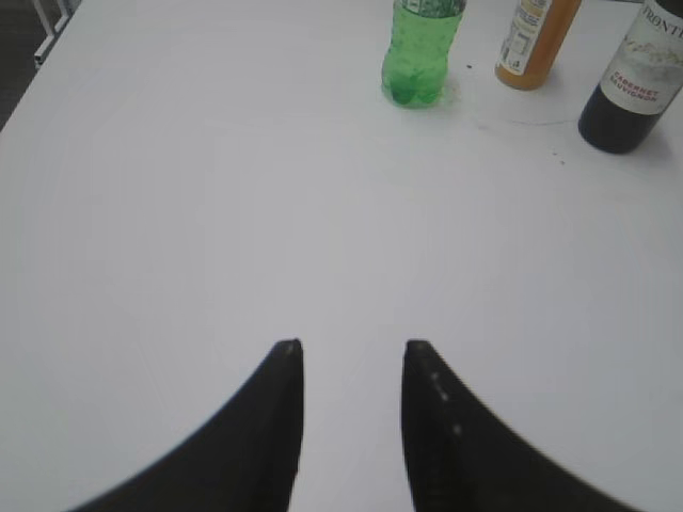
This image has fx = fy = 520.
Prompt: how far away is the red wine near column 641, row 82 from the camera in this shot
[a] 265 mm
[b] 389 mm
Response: b

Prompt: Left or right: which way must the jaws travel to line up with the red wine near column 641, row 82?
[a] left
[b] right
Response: b

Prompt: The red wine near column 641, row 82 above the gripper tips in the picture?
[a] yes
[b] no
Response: a

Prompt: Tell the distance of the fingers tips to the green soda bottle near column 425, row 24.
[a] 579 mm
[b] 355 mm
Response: b

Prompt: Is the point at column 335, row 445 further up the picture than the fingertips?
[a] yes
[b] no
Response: b

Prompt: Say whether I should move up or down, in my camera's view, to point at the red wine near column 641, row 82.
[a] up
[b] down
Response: a

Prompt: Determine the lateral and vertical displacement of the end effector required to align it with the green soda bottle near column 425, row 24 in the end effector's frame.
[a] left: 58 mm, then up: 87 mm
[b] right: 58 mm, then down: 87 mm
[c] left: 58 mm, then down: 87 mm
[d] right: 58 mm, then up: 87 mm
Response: d

